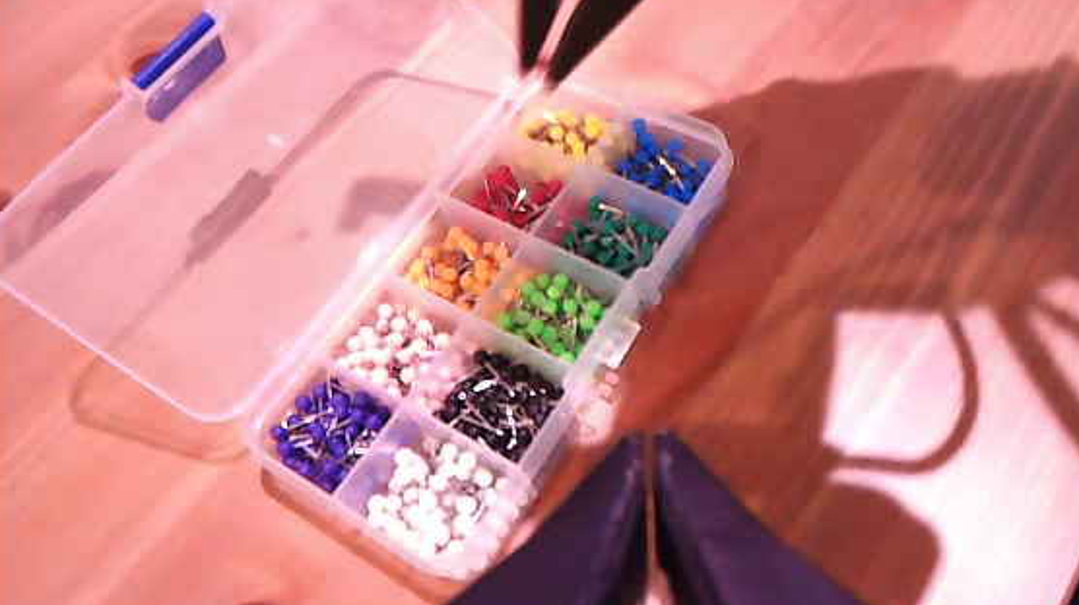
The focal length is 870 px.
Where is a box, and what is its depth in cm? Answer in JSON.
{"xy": [305, 142], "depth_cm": 26.2}
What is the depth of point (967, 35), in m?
0.256
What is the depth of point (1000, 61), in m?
0.250
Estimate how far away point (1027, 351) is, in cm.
20.5
